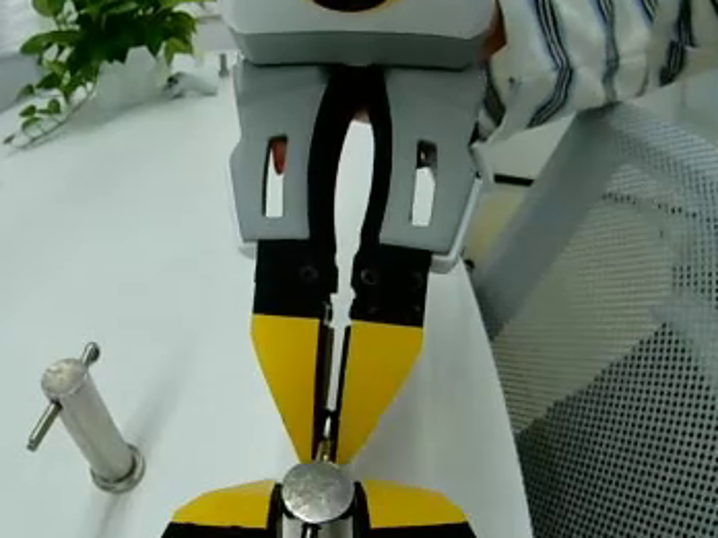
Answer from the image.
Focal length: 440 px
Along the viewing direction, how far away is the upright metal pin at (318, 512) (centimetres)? 10.1 centimetres
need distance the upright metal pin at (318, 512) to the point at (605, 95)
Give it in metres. 0.249 metres
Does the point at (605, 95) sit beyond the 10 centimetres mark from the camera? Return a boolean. True
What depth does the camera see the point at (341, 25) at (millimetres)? 105 millimetres
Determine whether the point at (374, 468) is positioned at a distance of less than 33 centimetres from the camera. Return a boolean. True
